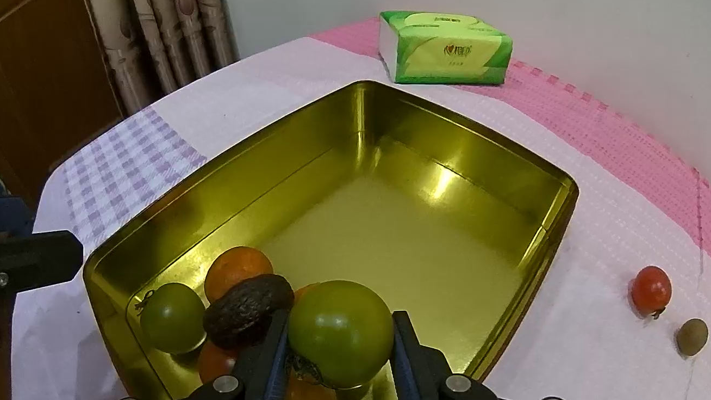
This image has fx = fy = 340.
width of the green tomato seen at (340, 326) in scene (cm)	3
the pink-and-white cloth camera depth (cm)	14
